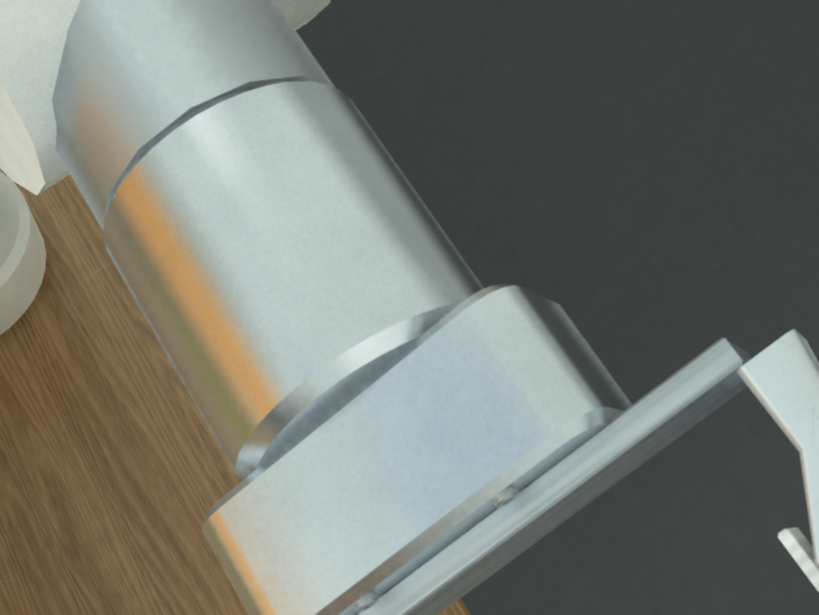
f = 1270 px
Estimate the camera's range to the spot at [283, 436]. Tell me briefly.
24.2 cm, roughly.

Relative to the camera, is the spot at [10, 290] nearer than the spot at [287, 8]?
No.

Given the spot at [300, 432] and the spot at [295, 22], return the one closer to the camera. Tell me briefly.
The spot at [300, 432] is nearer.

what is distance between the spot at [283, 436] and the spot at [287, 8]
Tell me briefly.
About 11.9 cm.

